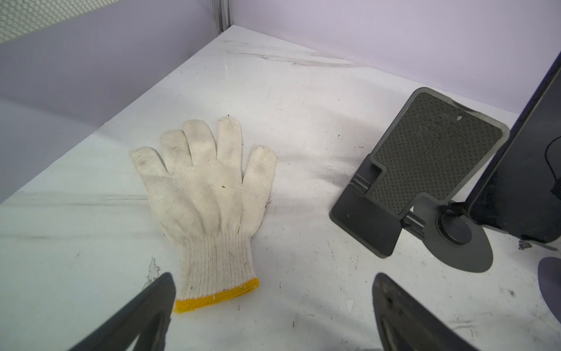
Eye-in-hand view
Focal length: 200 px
### Along the approach direction, how far is the glove near 206,193 past the fingertips? Report lengths in millimeters. Roughly is fine.
approx. 117 millimeters

### Quick one: lateral offset from the jaws to the glove near 206,193? Report lengths in millimeters. Roughly is fine.
left: 75 millimeters

